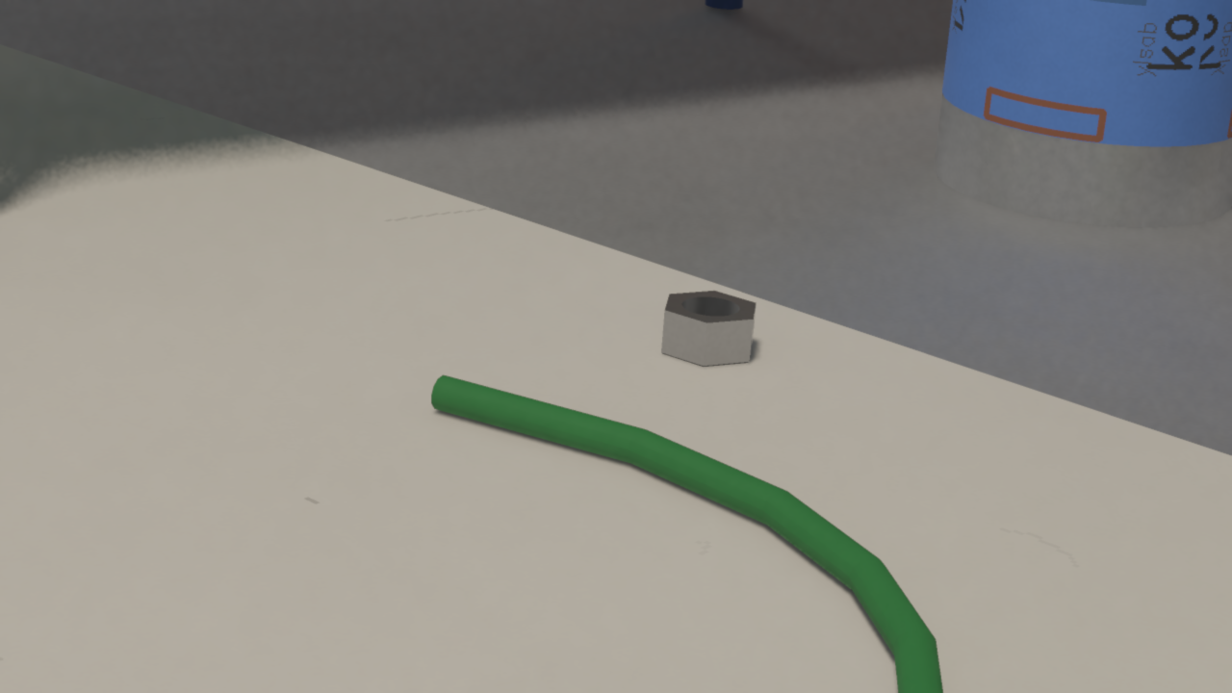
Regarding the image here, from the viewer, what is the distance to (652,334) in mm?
347

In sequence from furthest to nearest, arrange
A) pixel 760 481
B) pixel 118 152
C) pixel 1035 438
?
pixel 118 152, pixel 1035 438, pixel 760 481

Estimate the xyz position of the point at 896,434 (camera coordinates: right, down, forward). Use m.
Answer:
(0.038, 0.012, 0.317)

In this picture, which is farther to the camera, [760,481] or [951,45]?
[951,45]

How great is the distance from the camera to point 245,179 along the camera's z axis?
40.7cm

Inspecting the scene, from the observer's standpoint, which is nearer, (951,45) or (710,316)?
(710,316)

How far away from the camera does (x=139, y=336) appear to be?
0.332 m

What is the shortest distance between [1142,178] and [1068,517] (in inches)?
5.40

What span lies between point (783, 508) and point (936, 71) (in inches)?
10.29

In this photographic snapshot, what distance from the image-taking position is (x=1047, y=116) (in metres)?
0.416

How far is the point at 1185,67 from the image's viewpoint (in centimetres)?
41.1

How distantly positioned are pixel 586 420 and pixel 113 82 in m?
0.197

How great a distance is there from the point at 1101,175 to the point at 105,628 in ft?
0.742

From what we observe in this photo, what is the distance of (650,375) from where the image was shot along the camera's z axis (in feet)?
1.087

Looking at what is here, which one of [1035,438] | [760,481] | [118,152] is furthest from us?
[118,152]

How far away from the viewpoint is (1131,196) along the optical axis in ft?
1.369

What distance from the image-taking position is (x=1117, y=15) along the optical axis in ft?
1.333

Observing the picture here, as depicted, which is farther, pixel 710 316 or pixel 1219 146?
pixel 1219 146

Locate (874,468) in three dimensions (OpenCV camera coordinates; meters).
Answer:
(0.034, 0.016, 0.305)

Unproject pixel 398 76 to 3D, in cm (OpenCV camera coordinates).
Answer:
(-4.5, -5.6, 48.6)

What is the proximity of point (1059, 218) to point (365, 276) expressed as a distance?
132 millimetres

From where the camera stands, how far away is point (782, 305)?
1.201ft

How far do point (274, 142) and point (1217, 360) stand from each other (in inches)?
6.89
